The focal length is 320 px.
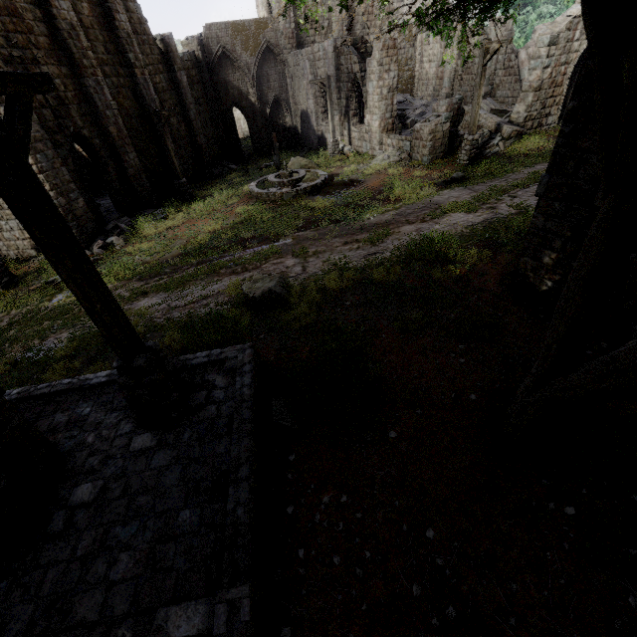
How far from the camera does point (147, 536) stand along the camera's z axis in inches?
159

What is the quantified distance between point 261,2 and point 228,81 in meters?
9.16

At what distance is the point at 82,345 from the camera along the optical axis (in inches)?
336

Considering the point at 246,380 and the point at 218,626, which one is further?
the point at 246,380

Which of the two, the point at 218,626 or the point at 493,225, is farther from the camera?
the point at 493,225

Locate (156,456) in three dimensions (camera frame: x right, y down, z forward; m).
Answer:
(-2.49, 2.12, 4.91)

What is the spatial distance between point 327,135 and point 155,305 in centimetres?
2333

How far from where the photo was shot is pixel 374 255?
10094 millimetres

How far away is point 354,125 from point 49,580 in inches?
1032

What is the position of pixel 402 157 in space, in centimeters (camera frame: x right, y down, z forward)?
(477, -911, 1805)

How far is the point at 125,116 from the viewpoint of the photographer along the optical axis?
57.9ft

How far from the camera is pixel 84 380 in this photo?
6297mm

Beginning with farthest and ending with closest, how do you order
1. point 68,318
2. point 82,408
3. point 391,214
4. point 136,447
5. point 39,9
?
point 39,9, point 391,214, point 68,318, point 82,408, point 136,447

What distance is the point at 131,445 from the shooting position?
507cm

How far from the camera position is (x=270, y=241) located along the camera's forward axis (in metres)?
12.2

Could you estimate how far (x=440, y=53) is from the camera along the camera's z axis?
1204 inches

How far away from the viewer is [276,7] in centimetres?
2659

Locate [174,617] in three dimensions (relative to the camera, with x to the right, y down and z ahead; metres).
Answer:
(-1.51, 3.14, 3.35)

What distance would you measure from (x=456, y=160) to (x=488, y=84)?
17.1 m

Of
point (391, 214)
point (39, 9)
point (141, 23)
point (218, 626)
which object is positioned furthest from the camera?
point (141, 23)

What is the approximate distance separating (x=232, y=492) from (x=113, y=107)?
65.8ft

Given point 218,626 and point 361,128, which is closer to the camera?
point 218,626

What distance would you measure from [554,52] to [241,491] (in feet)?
80.7
